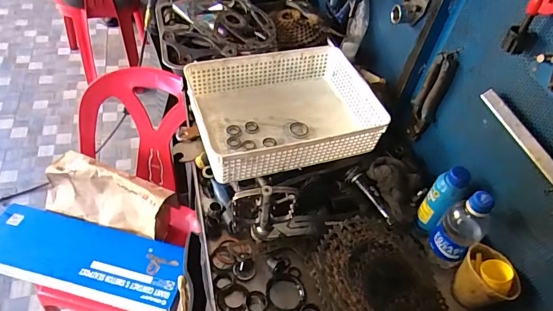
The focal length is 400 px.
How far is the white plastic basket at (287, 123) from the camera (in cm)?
76.2
